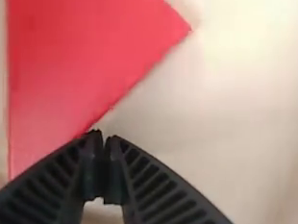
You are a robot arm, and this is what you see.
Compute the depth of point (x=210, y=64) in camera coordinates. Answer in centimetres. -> Roughly 12.0 cm from the viewpoint.
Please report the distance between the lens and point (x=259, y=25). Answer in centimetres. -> About 11.8 cm.
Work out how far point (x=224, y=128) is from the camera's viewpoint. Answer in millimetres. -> 123 mm or so.
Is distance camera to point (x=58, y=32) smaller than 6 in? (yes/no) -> yes
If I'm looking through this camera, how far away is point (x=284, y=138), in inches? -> Point (x=284, y=138) sits about 4.8 in away.
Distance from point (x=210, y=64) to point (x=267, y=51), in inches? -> 0.6 in
